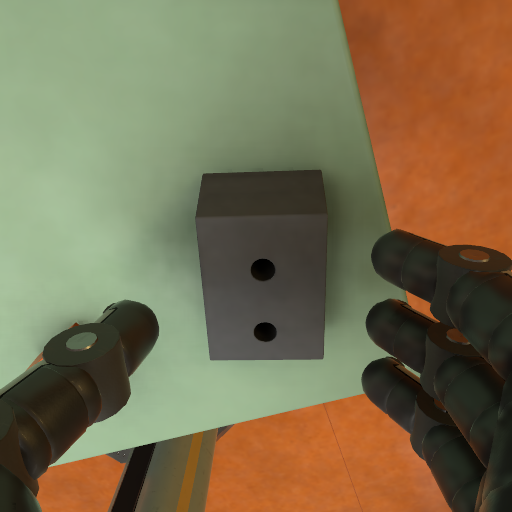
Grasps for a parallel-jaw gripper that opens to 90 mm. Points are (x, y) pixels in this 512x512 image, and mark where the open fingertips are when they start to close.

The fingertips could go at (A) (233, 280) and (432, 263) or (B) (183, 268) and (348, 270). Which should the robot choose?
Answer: B

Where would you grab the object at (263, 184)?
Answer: [[183, 265], [349, 260]]

